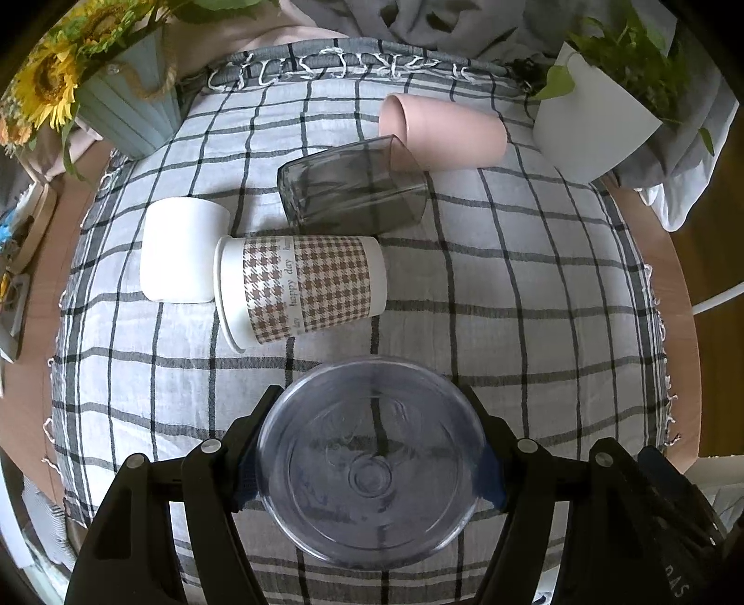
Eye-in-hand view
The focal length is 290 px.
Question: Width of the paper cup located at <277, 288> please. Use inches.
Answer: ~2.1in

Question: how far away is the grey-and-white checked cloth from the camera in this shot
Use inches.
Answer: ~8.3in

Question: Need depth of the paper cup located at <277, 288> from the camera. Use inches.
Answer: ~5.5in

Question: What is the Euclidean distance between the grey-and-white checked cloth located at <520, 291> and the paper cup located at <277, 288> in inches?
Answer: ~7.3in

